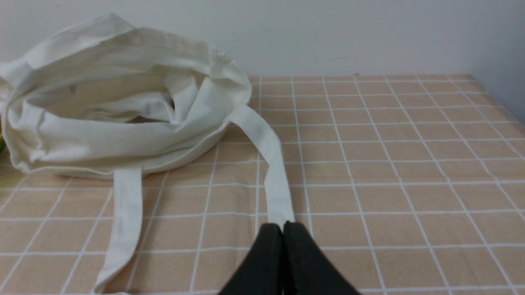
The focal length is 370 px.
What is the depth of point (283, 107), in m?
0.514
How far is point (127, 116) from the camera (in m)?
0.469
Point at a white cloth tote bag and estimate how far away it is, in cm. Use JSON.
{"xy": [124, 95], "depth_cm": 46.1}
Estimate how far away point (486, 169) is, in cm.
40.6
